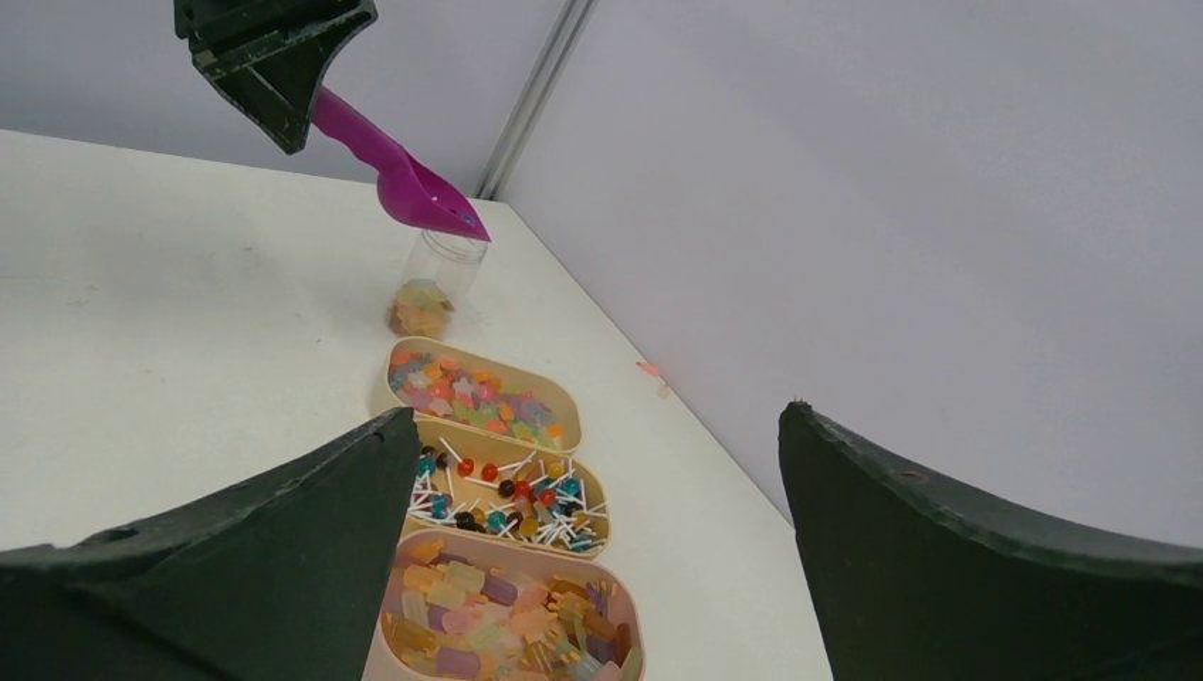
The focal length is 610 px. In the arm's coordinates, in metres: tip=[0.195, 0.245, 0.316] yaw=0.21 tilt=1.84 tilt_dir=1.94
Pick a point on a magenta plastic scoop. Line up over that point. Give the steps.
Magenta plastic scoop: pixel (423, 202)
Spot straight below the gripper: below the image
Error right in the image ≈ -0.087 m
Error up in the image ≈ 0.334 m
Image right, in the arm's axes = (cos(yaw), sin(yaw)) = (cos(0.21), sin(0.21)) = (0.978, 0.208)
Image up, in the arm's axes = (-sin(yaw), cos(yaw)) = (-0.208, 0.978)
Move = error right × image right + error up × image up = -0.087 × (0.978, 0.208) + 0.334 × (-0.208, 0.978) = (-0.155, 0.309) m
Target = tip + move = (0.195, 0.245) + (-0.155, 0.309) = (0.040, 0.554) m
Length of the move = √((-0.155)² + 0.309²) = 0.346 m
Lined up before moving (within 0.02 m)? 0.346 ≥ 0.02, so no
